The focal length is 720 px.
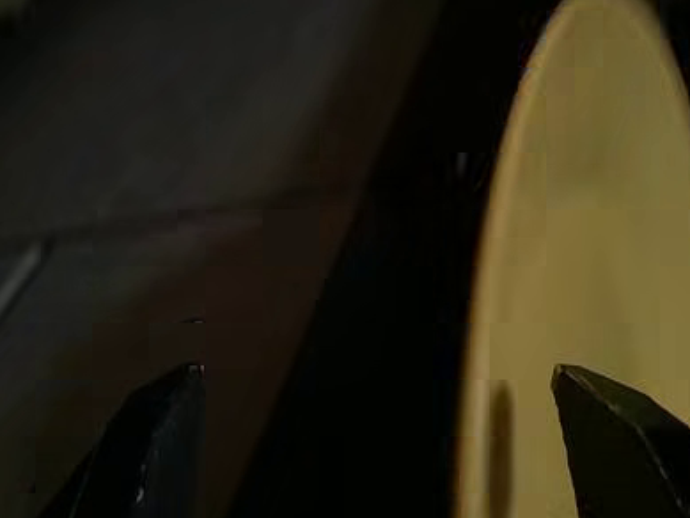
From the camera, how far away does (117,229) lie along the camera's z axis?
0.306 m

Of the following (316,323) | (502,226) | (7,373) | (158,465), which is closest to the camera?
(158,465)

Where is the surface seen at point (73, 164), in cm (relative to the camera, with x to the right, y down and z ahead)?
(-14.5, -5.1, 38.1)

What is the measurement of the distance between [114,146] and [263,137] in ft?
0.359

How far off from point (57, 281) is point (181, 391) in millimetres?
220

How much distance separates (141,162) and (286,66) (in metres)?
0.082

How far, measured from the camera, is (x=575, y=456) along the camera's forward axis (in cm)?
10.5

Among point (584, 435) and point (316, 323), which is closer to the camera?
point (584, 435)

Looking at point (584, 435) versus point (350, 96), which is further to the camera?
point (350, 96)

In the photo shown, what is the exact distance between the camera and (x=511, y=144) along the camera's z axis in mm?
118

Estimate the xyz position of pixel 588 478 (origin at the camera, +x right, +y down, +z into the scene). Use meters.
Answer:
(0.034, 0.030, 0.100)

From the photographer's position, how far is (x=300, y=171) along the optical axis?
0.882ft

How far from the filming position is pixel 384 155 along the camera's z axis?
0.248m

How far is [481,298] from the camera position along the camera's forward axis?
103mm

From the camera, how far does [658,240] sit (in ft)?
0.702

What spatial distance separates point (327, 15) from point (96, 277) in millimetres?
172

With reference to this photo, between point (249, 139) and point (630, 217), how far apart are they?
166 millimetres

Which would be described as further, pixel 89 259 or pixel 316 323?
pixel 89 259

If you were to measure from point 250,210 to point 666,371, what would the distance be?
0.148m

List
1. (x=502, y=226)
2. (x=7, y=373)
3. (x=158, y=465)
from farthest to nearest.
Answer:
(x=7, y=373) → (x=502, y=226) → (x=158, y=465)

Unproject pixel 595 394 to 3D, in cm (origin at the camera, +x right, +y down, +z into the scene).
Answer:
(3.5, 1.9, 10.1)

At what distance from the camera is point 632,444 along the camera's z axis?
8.9cm

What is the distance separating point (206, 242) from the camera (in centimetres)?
26.6
